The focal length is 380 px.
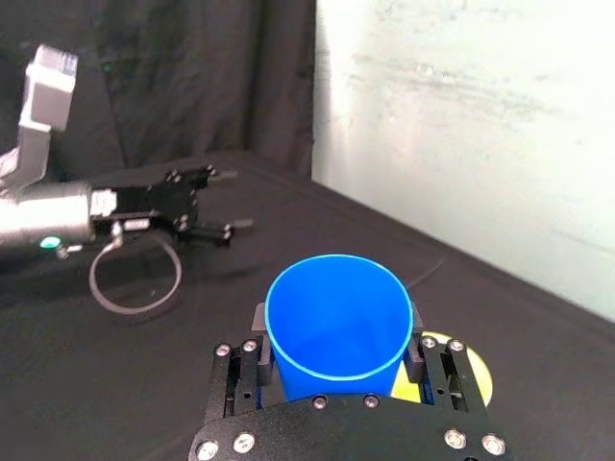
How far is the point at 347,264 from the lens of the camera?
0.586ft

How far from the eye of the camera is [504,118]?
671mm

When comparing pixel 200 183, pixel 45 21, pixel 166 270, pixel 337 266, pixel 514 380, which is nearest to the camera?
pixel 337 266

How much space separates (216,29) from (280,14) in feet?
0.508

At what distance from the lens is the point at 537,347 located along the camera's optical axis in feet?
1.200

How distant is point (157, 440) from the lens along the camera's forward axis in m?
0.281

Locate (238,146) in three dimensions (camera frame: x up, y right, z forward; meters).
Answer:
(0.214, -0.172, 0.896)

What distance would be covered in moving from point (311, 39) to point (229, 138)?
30.2cm

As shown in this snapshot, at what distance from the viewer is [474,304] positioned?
1.372ft

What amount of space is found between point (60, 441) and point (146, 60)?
2.121 feet

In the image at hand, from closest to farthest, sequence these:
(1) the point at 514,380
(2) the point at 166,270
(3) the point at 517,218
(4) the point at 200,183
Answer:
(1) the point at 514,380, (4) the point at 200,183, (2) the point at 166,270, (3) the point at 517,218

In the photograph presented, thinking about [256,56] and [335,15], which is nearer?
[256,56]

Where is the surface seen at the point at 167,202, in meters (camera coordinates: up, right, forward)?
(0.034, -0.142, 0.374)

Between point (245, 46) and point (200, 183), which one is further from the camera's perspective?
point (245, 46)

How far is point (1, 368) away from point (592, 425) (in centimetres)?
50.0

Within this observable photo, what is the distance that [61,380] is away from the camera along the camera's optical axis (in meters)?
0.324

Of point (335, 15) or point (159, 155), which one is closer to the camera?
point (159, 155)

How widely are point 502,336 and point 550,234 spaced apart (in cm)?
39.0

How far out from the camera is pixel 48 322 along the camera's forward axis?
0.384m

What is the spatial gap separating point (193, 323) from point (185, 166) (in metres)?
0.478

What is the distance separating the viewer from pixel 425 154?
82.8 cm

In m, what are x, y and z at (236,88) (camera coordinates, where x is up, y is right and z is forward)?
(0.323, -0.163, 0.824)

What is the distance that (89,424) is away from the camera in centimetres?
29.0
